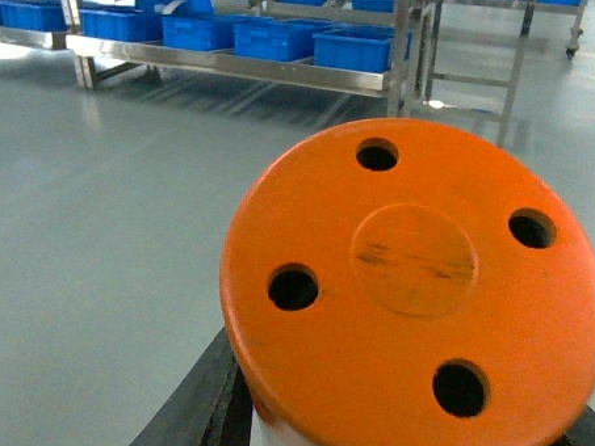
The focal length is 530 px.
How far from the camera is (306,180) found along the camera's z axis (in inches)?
2.68

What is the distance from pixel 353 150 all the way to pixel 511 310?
2.8cm

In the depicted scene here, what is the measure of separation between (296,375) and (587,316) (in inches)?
1.42

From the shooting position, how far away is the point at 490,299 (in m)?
0.064

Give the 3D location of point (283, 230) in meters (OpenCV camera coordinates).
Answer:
(-0.002, 0.001, 0.066)

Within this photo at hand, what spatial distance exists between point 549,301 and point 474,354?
1.1cm

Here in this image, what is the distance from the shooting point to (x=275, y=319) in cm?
6.5

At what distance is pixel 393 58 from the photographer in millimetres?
2271

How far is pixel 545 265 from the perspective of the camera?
65mm

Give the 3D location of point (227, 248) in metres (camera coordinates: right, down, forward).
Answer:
(-0.009, 0.003, 0.067)

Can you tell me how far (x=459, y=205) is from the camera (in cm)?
6.6

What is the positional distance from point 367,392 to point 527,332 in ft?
0.068

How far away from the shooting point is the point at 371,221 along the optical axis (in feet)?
0.214

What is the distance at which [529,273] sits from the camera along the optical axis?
0.064m

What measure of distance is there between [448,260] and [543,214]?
1.5 cm

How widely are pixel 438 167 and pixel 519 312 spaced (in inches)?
0.81

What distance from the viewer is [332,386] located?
0.063 metres

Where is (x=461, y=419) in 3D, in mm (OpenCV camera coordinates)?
(19, 23, 63)
